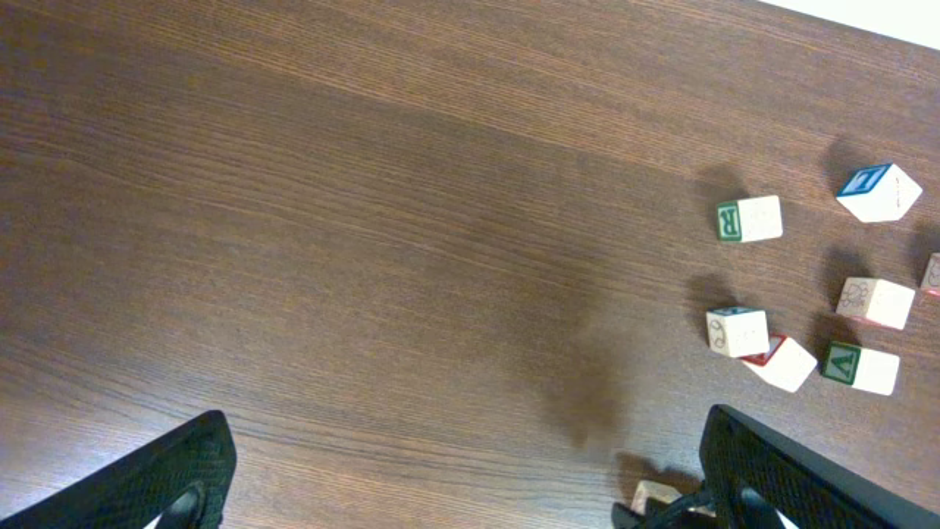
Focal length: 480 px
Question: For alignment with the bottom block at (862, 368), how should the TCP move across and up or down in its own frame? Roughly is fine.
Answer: right by 29 centimeters, then down by 15 centimeters

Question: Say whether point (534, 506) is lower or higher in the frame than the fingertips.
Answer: lower

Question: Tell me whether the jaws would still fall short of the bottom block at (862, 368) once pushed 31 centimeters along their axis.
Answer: no

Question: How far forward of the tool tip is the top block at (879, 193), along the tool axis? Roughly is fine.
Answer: 26 centimeters

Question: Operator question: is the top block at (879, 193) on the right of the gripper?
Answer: yes

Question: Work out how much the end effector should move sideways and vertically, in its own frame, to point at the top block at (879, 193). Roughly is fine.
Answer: right by 30 centimeters, then down by 3 centimeters

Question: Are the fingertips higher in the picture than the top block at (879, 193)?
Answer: no

